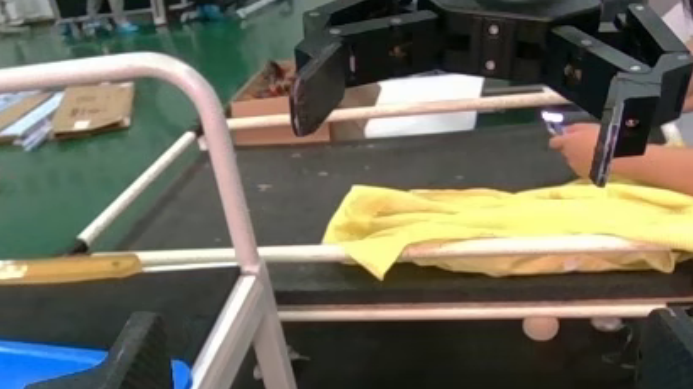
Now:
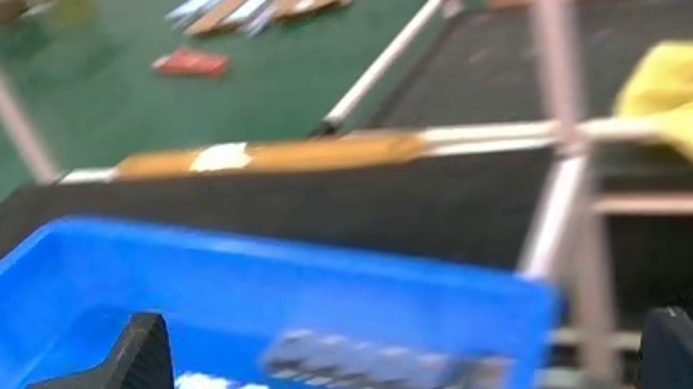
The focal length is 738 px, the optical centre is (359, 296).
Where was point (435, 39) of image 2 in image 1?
[185, 171]
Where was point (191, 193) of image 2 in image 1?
out of view
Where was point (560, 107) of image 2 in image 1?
[237, 238]
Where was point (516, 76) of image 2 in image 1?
[252, 206]
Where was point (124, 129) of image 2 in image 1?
out of view
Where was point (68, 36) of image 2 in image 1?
out of view
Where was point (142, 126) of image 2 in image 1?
out of view
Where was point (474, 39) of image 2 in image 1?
hidden
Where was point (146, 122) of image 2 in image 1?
out of view
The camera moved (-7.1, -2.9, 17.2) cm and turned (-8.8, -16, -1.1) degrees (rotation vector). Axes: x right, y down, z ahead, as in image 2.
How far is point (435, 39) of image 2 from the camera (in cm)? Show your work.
Match in image 1: (185, 171)
Lens distortion: small
With the camera's turn undone = (185, 171) rotated by (8.8, 16, 1.1) degrees = (396, 53)
Shift in x = 396 - 435 = -39 px
Pixels from centre = 396 - 359 = 37 px
Depth = (focal length * move right - pixels from centre * move ahead) / shift = (738 * (-7.1) - 37 * 17.2) / (-39) = (-5239.8 - 636.4) / (-39) = -5876.2 / (-39) = 150.7 cm
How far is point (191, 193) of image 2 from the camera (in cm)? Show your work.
Match in image 1: out of view, so can't triangulate
Estimated depth ≈ 75.6 cm
